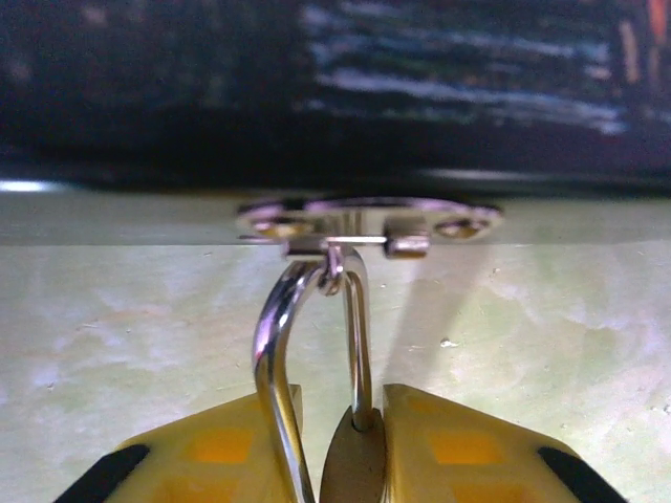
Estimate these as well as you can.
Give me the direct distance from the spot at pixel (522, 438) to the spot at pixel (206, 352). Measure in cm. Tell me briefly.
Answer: From the spot at pixel (522, 438) to the spot at pixel (206, 352) it is 7.5cm.
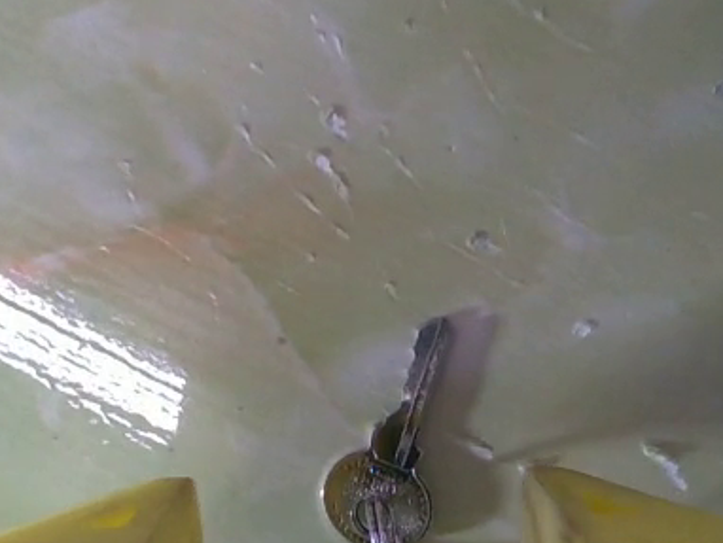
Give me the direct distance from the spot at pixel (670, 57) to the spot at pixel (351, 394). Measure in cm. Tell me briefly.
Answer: From the spot at pixel (670, 57) to the spot at pixel (351, 394) it is 6.5cm.
